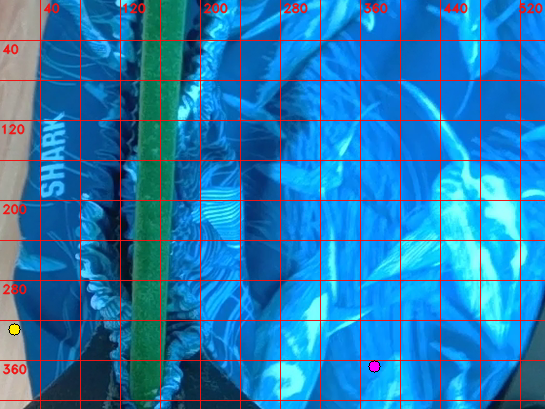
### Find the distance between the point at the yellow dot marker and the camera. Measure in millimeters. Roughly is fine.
295 millimeters

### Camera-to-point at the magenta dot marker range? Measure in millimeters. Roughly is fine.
269 millimeters

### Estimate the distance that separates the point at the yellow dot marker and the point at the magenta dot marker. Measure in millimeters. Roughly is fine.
173 millimeters

